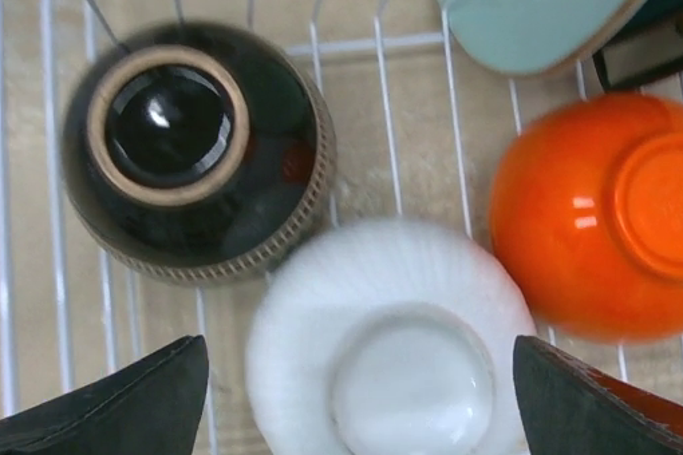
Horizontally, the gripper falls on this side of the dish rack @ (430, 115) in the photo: left
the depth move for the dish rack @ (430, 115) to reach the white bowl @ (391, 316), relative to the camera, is closer
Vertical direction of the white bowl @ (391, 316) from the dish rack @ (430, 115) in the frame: down
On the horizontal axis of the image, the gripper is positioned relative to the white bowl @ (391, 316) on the left.
